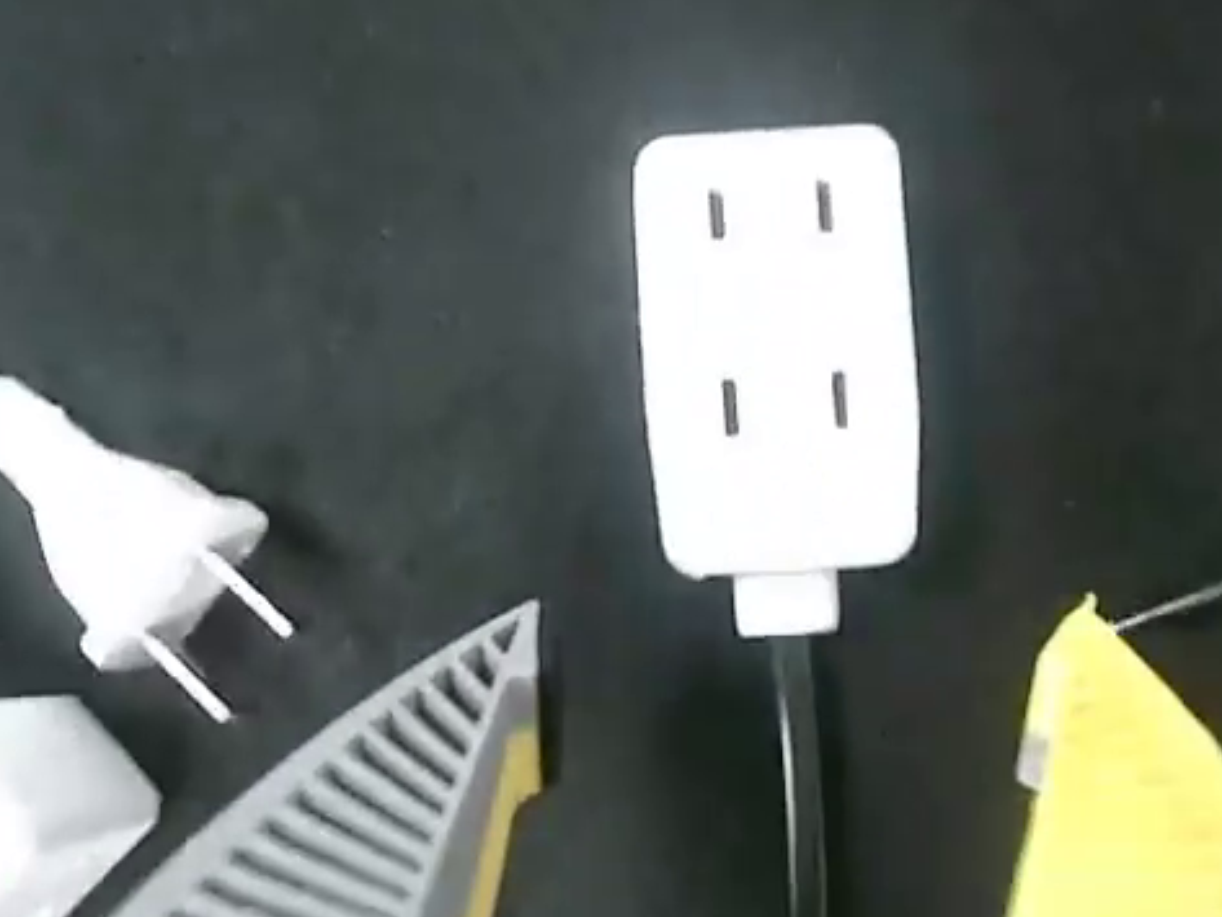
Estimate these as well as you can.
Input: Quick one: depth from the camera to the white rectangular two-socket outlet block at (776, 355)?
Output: 13.0 cm
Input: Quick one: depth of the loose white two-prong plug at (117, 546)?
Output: 13.5 cm
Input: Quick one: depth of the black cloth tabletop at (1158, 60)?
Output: 14.9 cm
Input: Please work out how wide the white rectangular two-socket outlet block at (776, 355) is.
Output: 3.0 cm
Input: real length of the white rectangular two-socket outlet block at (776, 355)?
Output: 5.8 cm
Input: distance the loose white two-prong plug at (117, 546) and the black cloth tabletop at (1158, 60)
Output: 14.0 cm
